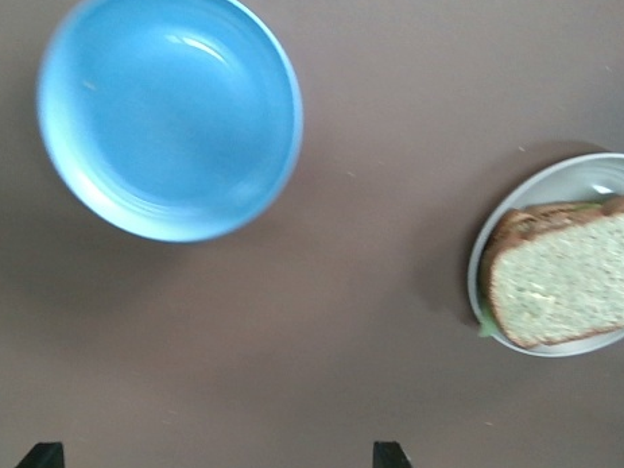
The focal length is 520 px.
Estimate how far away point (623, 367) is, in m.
0.54
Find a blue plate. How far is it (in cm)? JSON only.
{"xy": [170, 93], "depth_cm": 40.7}
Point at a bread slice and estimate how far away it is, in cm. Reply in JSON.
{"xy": [570, 270], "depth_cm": 42.0}
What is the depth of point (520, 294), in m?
0.43
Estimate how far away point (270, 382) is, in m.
0.53
